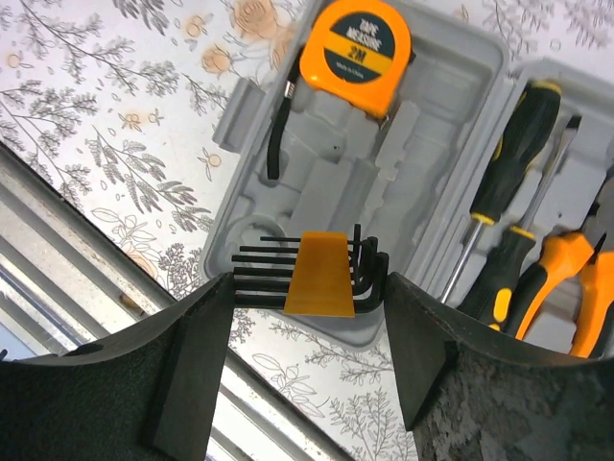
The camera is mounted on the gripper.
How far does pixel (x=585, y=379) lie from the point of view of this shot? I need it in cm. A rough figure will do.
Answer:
about 4 centimeters
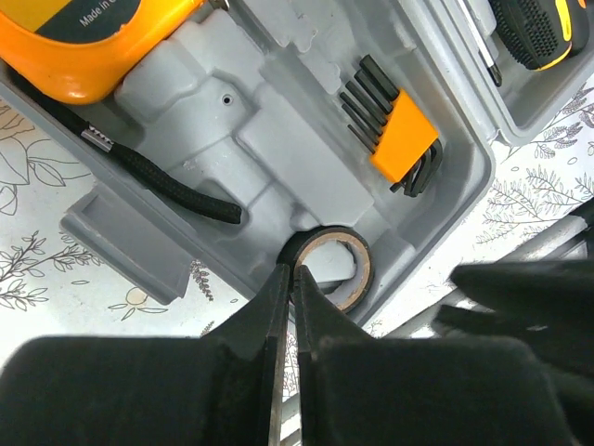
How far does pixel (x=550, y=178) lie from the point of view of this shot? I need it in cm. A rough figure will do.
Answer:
about 22 centimeters
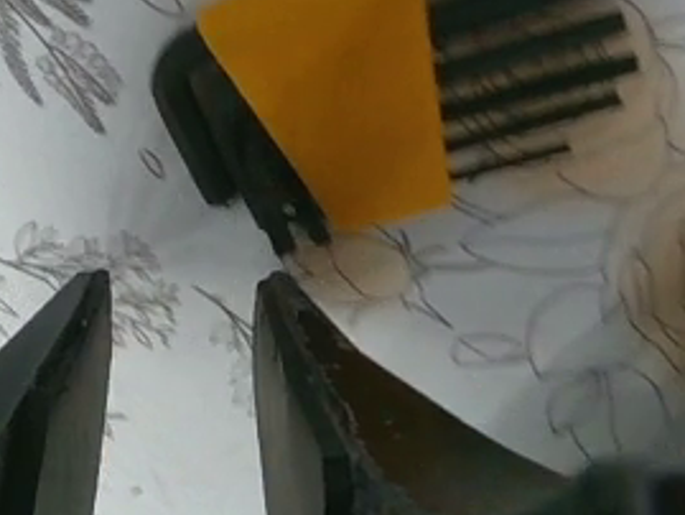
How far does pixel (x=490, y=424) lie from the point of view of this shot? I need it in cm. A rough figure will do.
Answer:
about 16 centimeters
